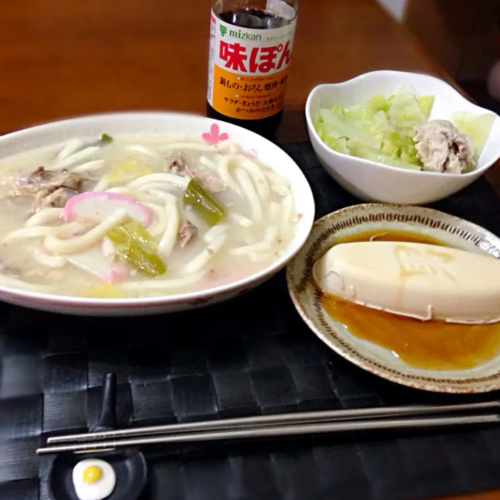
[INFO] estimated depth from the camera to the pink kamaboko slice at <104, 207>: 48 centimetres
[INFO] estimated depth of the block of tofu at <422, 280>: 45 centimetres
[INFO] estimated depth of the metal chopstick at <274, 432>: 40 centimetres
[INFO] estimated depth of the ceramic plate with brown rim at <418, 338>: 45 centimetres
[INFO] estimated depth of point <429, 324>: 45 centimetres
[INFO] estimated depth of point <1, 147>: 50 centimetres
